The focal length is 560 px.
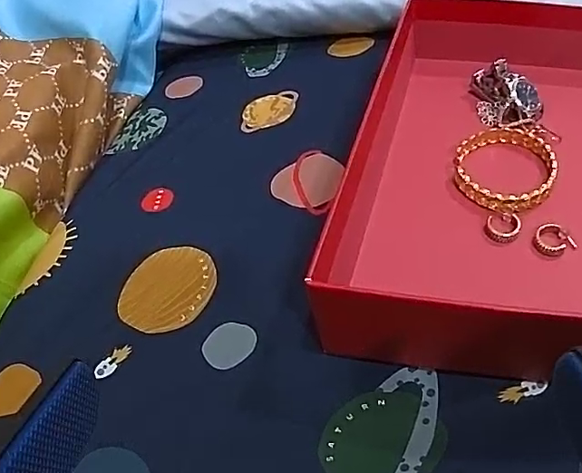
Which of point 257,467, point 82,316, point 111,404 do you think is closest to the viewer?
point 257,467

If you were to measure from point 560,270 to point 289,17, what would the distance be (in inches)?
10.49

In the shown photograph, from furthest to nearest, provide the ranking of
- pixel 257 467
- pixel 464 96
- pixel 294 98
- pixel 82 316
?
pixel 294 98, pixel 464 96, pixel 82 316, pixel 257 467

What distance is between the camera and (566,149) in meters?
0.284

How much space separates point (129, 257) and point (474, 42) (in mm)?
256

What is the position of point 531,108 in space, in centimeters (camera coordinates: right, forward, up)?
(14.1, 30.0, 7.4)

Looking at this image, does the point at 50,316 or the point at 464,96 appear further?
the point at 464,96

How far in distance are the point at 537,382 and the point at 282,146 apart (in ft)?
0.652

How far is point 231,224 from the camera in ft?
0.961

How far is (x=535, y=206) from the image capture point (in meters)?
0.260

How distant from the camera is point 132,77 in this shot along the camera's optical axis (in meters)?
0.403

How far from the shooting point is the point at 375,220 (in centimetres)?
27.2

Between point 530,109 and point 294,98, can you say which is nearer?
point 530,109

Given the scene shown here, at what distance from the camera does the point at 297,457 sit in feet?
0.658

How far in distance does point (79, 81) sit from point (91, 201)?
87 mm

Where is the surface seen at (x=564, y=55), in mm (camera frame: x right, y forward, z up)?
(181, 324, 118)

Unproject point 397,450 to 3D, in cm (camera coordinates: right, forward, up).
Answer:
(3.9, 19.5, -8.1)

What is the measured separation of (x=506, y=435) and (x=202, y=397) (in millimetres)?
122

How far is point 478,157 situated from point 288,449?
0.184 m

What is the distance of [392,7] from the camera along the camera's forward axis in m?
0.368

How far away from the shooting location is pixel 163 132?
367 millimetres

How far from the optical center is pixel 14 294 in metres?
0.287

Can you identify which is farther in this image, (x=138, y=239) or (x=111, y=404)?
(x=138, y=239)
